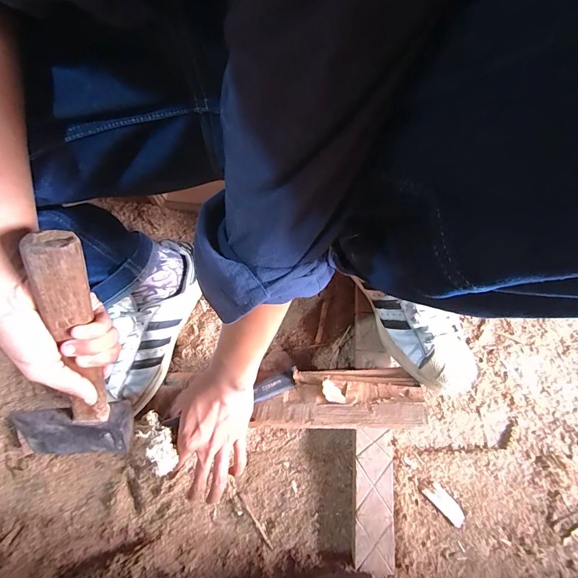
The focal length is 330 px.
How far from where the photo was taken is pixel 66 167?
0.969ft

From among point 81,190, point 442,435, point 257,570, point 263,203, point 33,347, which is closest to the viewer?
point 263,203

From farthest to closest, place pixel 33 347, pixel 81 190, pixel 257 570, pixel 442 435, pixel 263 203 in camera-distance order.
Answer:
pixel 442 435 → pixel 257 570 → pixel 81 190 → pixel 33 347 → pixel 263 203

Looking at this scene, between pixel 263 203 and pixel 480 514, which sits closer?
pixel 263 203

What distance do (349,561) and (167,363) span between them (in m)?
0.36

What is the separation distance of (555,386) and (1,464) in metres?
0.84

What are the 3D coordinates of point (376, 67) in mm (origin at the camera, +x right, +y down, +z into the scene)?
(39, -100, 150)

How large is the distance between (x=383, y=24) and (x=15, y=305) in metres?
0.29

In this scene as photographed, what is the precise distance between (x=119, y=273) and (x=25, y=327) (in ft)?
0.52

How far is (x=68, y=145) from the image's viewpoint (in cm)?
28.8

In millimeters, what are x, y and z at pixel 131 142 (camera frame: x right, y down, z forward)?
(-141, -132, 298)

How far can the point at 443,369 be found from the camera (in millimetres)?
404

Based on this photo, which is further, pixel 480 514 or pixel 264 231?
pixel 480 514

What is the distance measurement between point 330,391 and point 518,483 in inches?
12.30

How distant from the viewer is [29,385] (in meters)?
0.52

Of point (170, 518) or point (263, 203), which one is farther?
point (170, 518)

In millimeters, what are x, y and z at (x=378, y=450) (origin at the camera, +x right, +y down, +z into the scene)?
(122, 221, 455)

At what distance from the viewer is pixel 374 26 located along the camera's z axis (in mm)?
140

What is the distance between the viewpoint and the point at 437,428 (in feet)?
1.64

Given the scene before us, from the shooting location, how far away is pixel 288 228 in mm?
207

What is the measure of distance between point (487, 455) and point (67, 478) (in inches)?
24.35

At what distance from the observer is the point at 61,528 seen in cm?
46.7

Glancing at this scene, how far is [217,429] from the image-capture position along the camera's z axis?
38.4cm
